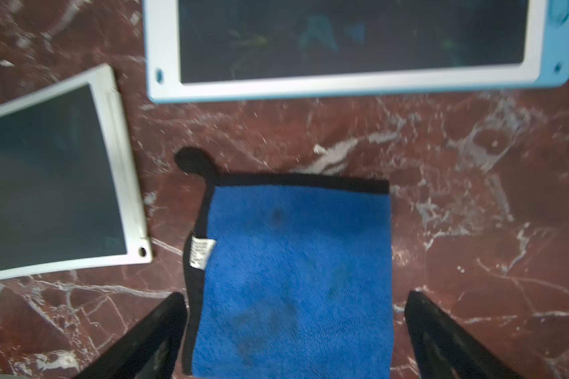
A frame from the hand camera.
- Is the cloth @ 299,255 inside 14 centimetres of the manipulator's finger tips? Yes or no?
- Yes.
